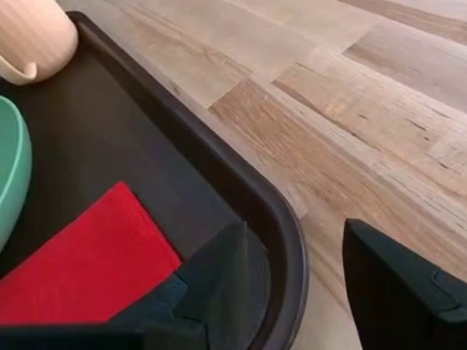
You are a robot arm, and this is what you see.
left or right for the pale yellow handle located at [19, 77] left
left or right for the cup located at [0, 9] left
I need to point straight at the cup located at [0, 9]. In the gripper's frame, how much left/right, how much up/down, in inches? 8.7 in to the left, 2.4 in up
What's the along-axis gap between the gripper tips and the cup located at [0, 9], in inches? 10.2 in
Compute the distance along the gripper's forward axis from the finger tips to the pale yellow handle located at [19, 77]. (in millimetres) 267 mm
